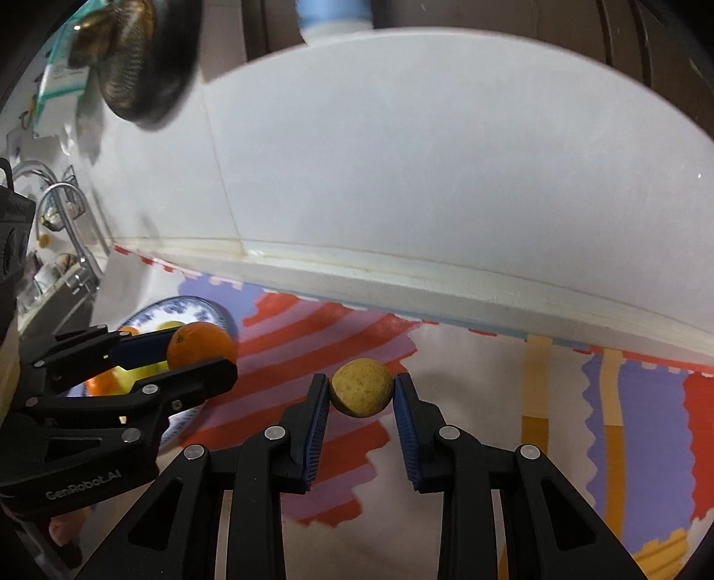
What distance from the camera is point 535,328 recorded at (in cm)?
20.7

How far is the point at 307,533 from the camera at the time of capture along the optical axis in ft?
0.423

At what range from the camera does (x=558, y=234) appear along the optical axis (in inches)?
6.43

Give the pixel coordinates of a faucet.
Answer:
(67,214)

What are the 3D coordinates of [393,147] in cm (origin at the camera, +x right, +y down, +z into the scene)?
(2.3, -11.4, 17.2)

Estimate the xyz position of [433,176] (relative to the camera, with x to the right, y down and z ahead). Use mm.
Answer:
(52, -94, 178)

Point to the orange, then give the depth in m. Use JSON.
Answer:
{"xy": [201, 346], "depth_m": 0.117}

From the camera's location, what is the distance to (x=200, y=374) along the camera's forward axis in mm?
106

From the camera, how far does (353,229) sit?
0.235 metres

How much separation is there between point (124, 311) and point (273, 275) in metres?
0.281

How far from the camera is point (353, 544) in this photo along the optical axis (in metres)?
0.123

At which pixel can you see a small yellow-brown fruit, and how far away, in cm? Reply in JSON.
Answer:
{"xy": [362, 387], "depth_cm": 10.8}

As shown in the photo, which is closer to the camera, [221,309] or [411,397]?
[411,397]

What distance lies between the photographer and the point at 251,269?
297 mm

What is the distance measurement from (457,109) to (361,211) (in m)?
0.114

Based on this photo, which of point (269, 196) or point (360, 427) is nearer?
point (360, 427)

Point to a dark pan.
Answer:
(143, 58)

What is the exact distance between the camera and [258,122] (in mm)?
187

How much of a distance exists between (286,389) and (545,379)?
0.719 ft

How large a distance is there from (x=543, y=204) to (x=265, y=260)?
26.9 cm

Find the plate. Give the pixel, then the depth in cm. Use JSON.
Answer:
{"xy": [188, 306], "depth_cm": 29.2}
